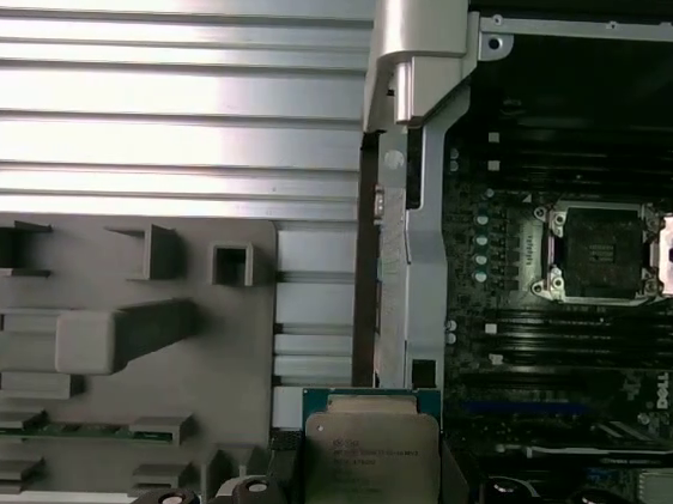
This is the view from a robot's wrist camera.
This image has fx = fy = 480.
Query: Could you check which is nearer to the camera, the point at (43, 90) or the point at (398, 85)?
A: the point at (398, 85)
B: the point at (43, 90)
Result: A: the point at (398, 85)
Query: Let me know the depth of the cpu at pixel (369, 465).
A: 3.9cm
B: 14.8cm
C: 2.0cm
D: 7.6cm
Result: B: 14.8cm
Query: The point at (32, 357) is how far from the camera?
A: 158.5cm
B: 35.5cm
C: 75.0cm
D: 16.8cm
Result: B: 35.5cm
